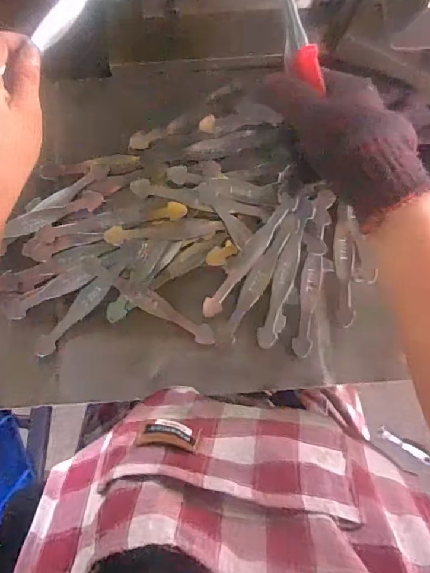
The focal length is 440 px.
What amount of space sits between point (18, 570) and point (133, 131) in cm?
36.2

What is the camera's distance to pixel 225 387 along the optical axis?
0.433 meters

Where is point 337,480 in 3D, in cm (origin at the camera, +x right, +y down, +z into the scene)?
(7.0, 11.0, 28.3)

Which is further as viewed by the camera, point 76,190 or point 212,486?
point 76,190

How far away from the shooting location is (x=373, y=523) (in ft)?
0.857

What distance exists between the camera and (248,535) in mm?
258

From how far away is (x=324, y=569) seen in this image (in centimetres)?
23.9

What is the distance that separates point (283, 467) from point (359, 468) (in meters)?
0.051

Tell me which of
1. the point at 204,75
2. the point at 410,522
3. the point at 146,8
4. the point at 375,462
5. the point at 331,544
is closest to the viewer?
the point at 331,544

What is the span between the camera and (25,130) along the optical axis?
1.027 feet

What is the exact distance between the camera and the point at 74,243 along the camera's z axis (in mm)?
423

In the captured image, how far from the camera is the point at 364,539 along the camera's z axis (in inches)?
9.92

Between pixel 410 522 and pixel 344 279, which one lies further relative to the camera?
pixel 344 279

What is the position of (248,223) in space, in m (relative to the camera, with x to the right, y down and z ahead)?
(0.032, -0.065, 0.437)

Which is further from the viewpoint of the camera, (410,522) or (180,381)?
(180,381)

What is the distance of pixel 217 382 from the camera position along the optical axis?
17.04 inches

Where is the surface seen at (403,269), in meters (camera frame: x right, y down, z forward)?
(0.133, -0.015, 0.328)

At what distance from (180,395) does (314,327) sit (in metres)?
0.152

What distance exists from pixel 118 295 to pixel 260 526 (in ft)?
0.779

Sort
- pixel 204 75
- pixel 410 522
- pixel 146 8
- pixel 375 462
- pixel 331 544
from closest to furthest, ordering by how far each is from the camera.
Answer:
pixel 331 544 < pixel 410 522 < pixel 375 462 < pixel 146 8 < pixel 204 75

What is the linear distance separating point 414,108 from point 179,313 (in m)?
0.309

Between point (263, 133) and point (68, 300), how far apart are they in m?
0.258

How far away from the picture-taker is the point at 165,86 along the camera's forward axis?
0.433 meters
